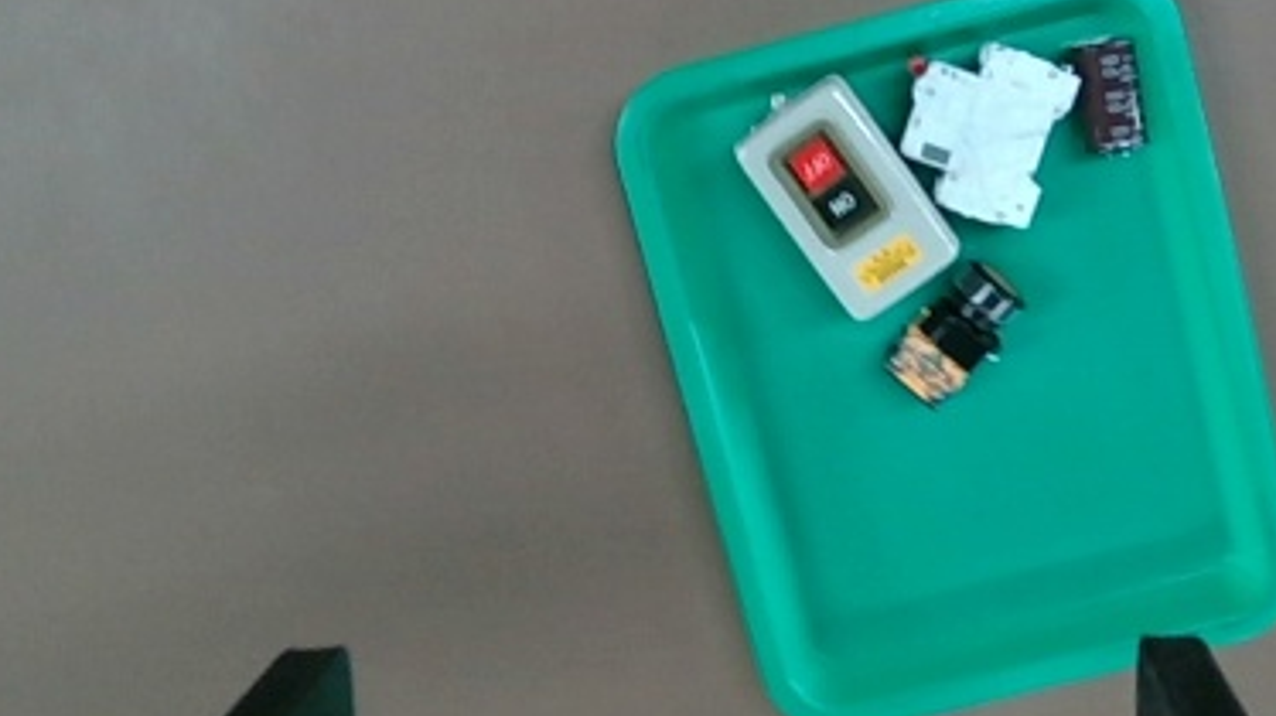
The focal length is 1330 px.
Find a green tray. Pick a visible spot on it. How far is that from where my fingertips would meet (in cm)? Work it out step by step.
Where the fingertips would meet: at (753, 667), depth: about 16.4 cm
Green tray: at (980, 547), depth: about 65.2 cm
Ahead = object depth - fingertip depth = 65.2 - 16.4 = 48.8 cm
Right of the fingertips: about 8.2 cm
Down from the fingertips: about 12.5 cm
Straight-line distance = sqrt(ahead^2 + right^2 + down^2) = sqrt(48.8^2 + 8.2^2 + 12.5^2) = 51.0 cm
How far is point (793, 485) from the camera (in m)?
0.649
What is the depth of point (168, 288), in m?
0.637
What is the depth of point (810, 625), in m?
0.656
